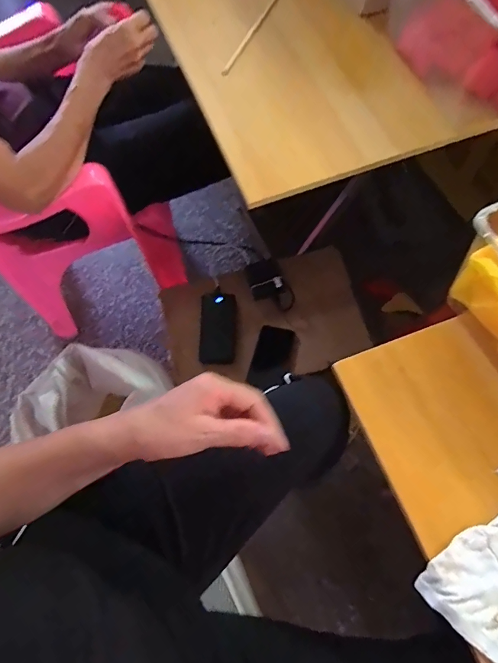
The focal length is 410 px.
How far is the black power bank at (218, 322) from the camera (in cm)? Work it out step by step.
Opposite edges: (218, 288), (214, 366)
Physical span ≈ 16.9 cm
Span in the image = √((218 − 214)² + (366 − 288)²) = 78 px
Depth = focal length × physical span ÷ span in the image = 410 × 16.9 ÷ 78 = 88.8 cm
